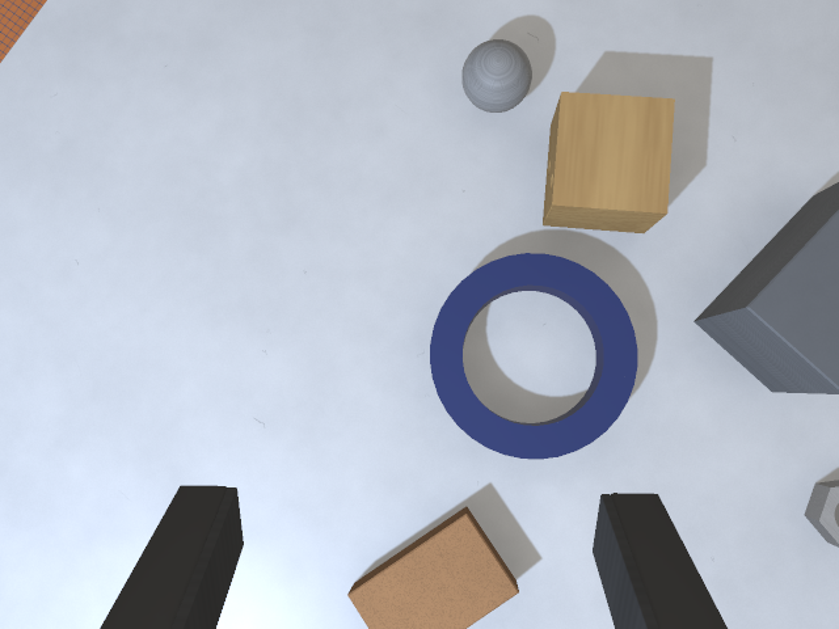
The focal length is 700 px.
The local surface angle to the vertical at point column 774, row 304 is 90 degrees.
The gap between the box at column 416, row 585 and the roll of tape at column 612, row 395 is 1.4 inches.
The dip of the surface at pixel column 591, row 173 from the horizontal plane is 0 degrees.
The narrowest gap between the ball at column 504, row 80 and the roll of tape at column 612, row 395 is 3.3 inches.
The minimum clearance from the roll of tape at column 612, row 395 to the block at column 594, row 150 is 0.8 inches.
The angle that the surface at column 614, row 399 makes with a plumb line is 90 degrees.
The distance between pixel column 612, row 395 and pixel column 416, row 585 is 5.7 inches.
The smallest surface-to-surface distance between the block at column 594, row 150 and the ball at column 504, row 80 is 0.8 inches.
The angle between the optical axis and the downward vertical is 7 degrees.
